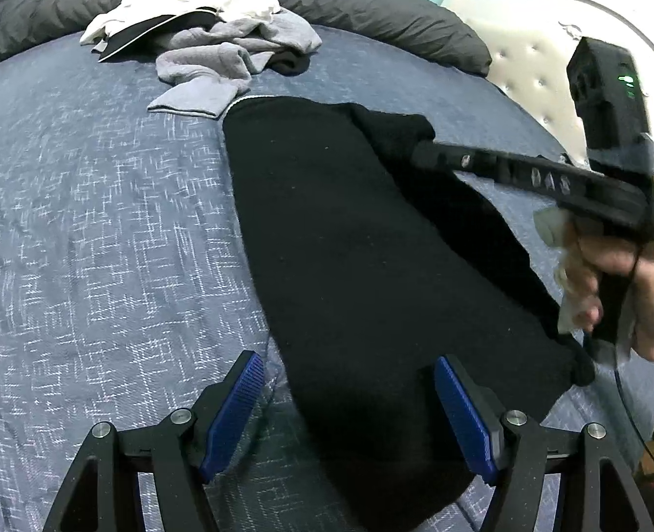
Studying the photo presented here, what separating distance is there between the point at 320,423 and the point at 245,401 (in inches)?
1.68

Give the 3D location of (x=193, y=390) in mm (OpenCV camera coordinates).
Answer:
(-71, 64, 137)

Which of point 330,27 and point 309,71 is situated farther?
point 330,27

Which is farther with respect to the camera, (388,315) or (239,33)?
(239,33)

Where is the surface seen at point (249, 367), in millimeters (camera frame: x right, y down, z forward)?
(-29, 36, 103)

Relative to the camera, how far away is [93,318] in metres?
0.132

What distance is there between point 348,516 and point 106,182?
266mm

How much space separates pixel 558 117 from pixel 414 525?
3.515ft

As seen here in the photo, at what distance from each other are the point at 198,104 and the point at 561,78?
103.0 centimetres

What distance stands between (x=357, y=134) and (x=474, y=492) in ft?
0.855

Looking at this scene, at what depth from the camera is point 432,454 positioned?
0.343 ft

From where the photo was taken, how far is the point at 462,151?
0.160m

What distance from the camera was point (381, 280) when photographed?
15.4cm

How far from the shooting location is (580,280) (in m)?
0.140

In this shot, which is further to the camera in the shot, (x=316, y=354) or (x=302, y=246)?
(x=302, y=246)

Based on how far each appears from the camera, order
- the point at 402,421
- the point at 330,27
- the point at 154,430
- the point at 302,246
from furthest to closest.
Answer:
the point at 330,27
the point at 302,246
the point at 402,421
the point at 154,430

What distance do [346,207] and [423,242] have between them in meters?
0.051

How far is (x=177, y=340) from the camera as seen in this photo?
0.148 m

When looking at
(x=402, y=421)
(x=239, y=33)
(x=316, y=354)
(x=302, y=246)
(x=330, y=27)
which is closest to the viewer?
(x=402, y=421)

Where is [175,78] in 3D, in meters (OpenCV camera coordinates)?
(-0.183, -0.221, 0.274)

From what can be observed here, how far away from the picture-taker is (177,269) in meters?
0.167

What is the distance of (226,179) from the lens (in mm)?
216

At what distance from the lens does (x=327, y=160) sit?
0.635ft
